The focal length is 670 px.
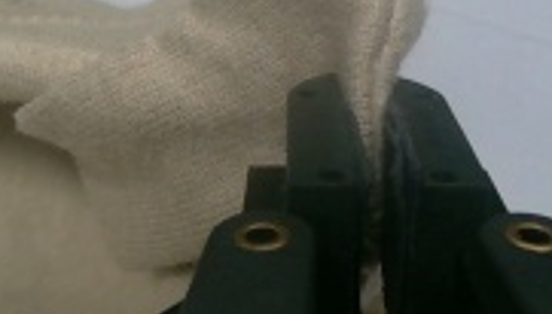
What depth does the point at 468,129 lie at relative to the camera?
0.230 metres

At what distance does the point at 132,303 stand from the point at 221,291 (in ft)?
0.381

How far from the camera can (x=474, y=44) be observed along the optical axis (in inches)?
10.34

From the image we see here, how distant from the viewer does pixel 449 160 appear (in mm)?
81

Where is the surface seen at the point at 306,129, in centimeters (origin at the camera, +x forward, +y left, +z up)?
(8.9, -0.4, 0.4)

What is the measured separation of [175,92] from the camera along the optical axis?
0.444ft

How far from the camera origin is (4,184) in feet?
0.642

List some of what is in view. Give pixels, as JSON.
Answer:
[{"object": "sweater", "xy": [272, 68]}]

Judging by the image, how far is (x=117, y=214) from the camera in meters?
0.168

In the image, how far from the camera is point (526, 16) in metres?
0.276

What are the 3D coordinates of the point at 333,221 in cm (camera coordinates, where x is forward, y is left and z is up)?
(7.8, -0.7, -0.7)

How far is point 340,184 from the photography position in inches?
3.05

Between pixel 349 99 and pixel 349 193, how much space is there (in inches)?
0.99

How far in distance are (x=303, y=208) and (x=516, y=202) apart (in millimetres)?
150
